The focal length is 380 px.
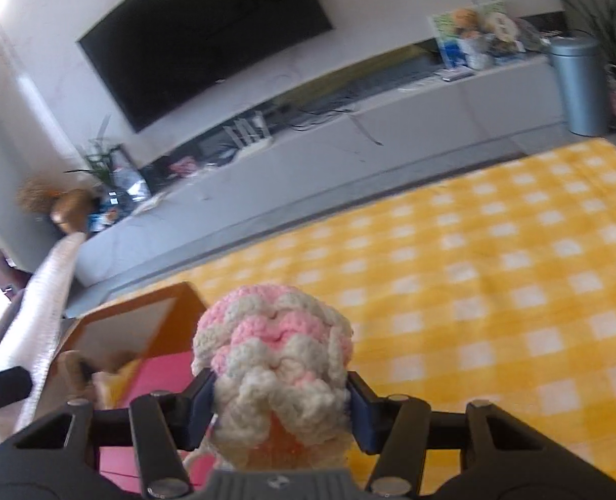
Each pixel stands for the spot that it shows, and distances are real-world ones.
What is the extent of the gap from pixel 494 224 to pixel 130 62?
182.2cm

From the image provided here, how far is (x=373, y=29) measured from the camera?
147.3 cm

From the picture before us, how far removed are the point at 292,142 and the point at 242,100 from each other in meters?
0.397

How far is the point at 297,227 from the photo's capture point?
154.1cm

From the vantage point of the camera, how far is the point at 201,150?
1922 millimetres

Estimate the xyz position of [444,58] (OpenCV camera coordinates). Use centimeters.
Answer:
(62.8, -88.1, 149.3)

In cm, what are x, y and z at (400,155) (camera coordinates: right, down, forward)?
(39.3, -40.7, 155.1)

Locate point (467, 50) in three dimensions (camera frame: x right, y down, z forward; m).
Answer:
(0.689, -0.873, 1.368)

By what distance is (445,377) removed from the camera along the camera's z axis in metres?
0.274

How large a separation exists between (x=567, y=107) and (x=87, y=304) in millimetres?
2680

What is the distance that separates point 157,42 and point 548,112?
1773mm

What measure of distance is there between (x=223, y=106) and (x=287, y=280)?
5.043 ft

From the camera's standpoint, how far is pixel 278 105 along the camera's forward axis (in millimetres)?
1743

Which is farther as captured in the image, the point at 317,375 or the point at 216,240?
the point at 216,240

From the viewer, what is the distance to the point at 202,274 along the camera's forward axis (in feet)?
2.033

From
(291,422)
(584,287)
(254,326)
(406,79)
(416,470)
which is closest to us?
(416,470)

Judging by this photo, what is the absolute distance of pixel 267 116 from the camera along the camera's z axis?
178.0 cm

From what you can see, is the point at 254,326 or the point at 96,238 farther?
the point at 96,238

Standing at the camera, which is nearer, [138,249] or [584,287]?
[584,287]

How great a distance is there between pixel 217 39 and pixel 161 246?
1.148 metres

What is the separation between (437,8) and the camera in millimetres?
1366

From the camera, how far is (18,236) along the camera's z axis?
198.6 cm

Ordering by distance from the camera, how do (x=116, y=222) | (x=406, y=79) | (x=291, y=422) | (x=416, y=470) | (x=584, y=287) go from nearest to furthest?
(x=416, y=470) < (x=291, y=422) < (x=584, y=287) < (x=406, y=79) < (x=116, y=222)
